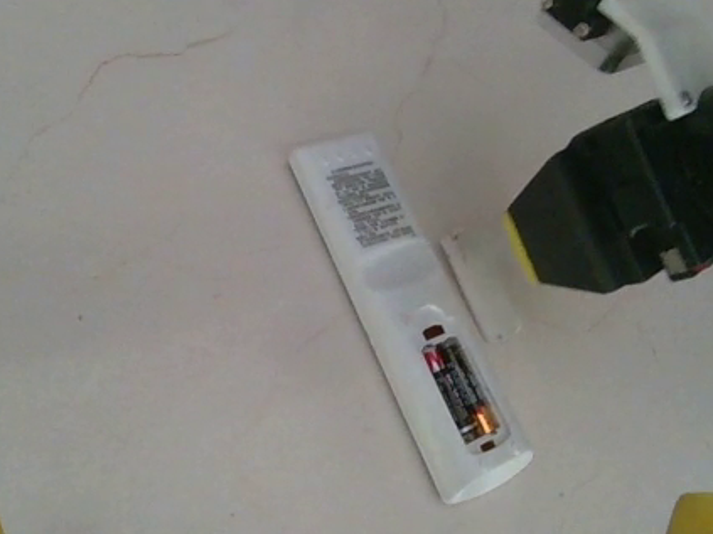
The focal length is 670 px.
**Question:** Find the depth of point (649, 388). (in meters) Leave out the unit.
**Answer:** 0.370

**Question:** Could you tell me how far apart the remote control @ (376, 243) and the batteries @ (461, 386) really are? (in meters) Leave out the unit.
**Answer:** 0.076

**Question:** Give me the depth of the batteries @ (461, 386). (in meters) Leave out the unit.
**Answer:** 0.301

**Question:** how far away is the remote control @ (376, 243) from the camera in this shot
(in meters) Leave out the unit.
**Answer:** 0.314

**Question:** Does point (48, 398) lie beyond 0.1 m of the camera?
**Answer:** yes

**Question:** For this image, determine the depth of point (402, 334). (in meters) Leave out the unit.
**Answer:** 0.301

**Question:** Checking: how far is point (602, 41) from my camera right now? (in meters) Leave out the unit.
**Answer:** 0.263

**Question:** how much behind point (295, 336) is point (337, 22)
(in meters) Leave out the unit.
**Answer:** 0.084

